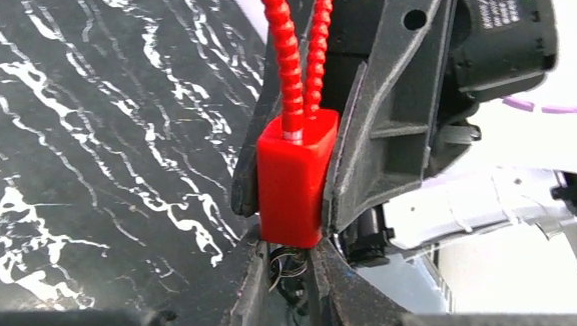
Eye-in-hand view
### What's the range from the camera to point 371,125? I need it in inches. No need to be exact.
5 inches

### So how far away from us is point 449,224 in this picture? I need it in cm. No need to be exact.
52 centimeters

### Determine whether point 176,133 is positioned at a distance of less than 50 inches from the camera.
yes

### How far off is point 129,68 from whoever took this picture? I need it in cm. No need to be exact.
48 centimeters

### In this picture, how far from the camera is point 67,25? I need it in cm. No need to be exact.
44 centimeters

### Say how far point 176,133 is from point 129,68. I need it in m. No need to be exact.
0.09 meters

